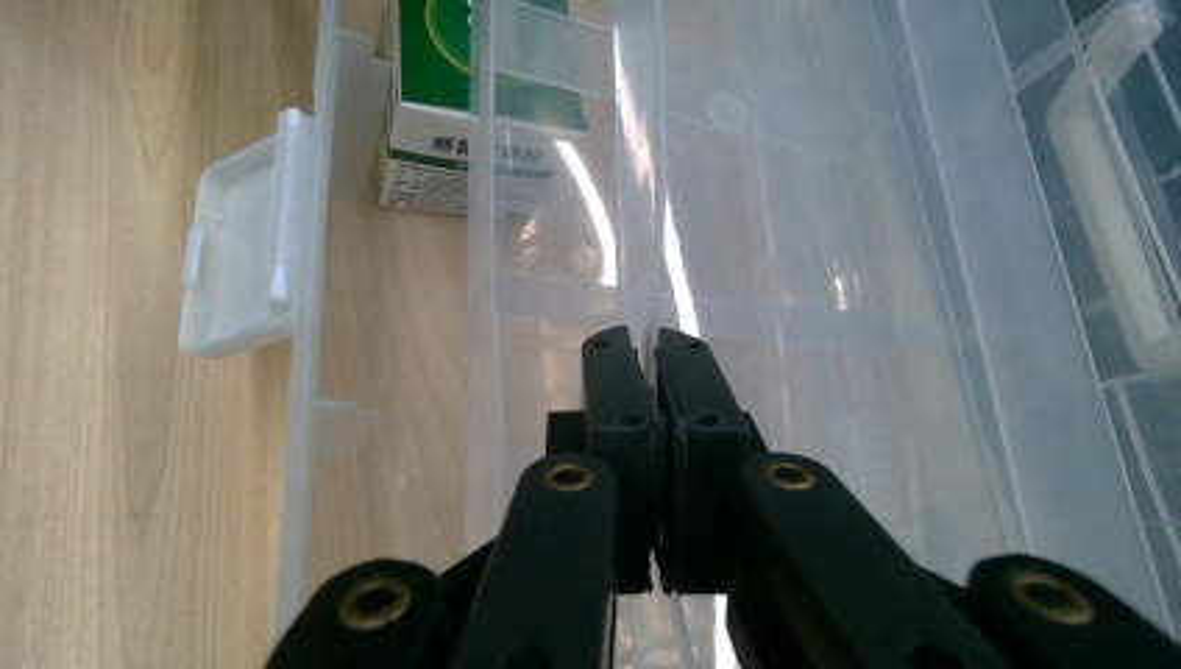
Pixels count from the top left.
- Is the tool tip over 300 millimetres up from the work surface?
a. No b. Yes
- a
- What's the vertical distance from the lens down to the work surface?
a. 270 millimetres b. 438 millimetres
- a
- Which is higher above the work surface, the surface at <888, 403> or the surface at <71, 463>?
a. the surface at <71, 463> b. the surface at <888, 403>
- b
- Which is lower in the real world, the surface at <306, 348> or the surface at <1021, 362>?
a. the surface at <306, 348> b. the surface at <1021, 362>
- a
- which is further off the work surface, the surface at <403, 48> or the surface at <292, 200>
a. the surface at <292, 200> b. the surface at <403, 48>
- a
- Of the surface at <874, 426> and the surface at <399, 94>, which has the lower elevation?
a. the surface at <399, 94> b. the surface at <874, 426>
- a
